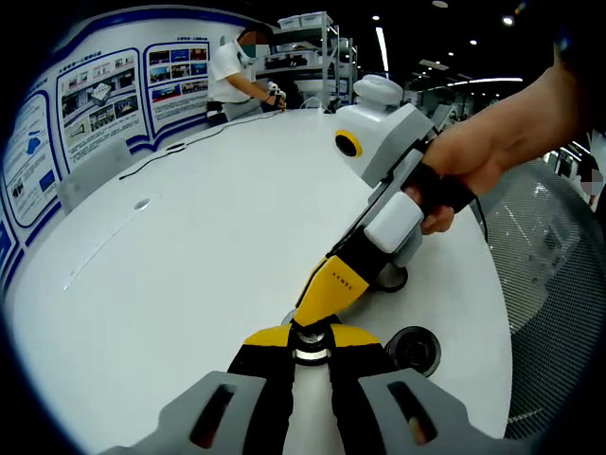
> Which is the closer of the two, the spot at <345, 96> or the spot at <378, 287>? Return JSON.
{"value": "spot at <378, 287>"}
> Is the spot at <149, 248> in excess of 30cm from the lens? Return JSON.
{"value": false}
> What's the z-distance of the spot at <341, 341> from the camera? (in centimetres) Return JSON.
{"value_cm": 8.7}
